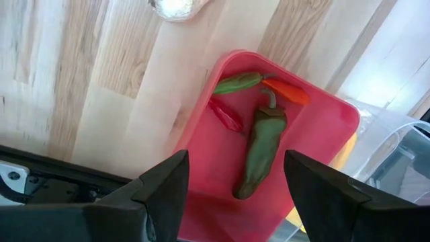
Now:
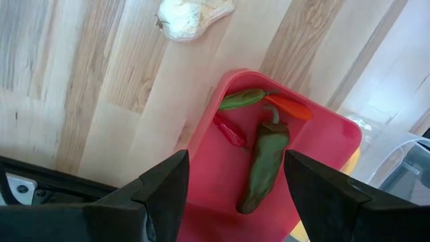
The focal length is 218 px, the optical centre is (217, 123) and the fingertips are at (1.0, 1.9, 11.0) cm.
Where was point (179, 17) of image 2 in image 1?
out of view
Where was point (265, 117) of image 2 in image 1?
[262, 101]
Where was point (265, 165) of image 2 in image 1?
[261, 150]
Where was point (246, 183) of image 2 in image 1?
[243, 169]
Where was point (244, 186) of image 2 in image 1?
[240, 172]
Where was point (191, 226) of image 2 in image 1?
[190, 213]
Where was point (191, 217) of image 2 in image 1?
[191, 204]
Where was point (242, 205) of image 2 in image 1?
[238, 190]
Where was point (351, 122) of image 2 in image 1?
[350, 105]
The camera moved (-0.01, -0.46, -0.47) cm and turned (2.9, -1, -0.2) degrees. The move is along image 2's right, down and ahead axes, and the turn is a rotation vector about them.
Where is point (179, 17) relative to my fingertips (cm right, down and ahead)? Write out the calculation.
Match in image 1: out of view, so can't triangulate
Estimated depth: about 15.9 cm
Right of the camera = (x - centre x) * depth / focal length = (179 - 217) * 15.9 / 218 = -2.8 cm
Down from the camera = (y - centre y) * depth / focal length = (17 - 123) * 15.9 / 218 = -7.7 cm
From the fingertips = (right, down, depth) - fingertips = (-2.8, -7.7, 15.9) - (1.0, 1.9, 11.0) = (-3.8, -9.6, 4.9) cm
Would the fingertips close on that exact spot? no
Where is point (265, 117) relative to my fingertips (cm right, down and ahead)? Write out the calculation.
Match in image 1: (262, 101)
Lens distortion: small
Corrected for the turn = (262, 101) rotated by (-2.9, 1, 0.2) degrees = (266, 112)
Parallax in y = 112 - 117 = -5 px, too small to triangulate
Estimated depth: about 23.5 cm
Right of the camera = (x - centre x) * depth / focal length = (265 - 217) * 23.5 / 218 = 5.2 cm
Down from the camera = (y - centre y) * depth / focal length = (117 - 123) * 23.5 / 218 = -0.6 cm
From the fingertips = (right, down, depth) - fingertips = (5.2, -0.6, 23.5) - (1.0, 1.9, 11.0) = (4.2, -2.5, 12.5) cm
Would the fingertips close on that exact spot? no
